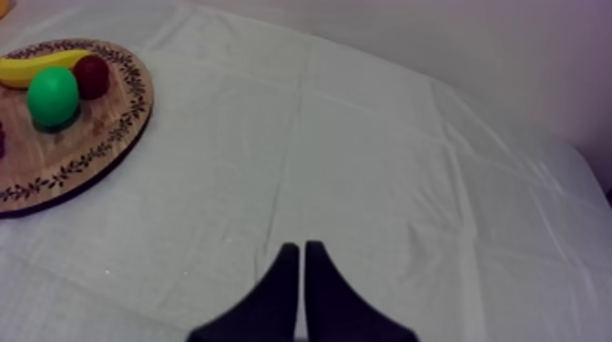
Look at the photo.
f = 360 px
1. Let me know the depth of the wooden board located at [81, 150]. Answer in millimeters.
297 mm
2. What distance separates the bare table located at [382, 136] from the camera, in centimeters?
44.9 cm
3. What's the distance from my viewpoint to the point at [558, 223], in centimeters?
43.4 cm
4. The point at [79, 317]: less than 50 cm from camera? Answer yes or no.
Yes
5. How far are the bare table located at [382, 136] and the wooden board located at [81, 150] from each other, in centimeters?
35.5 cm
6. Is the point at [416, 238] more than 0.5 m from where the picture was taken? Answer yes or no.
No
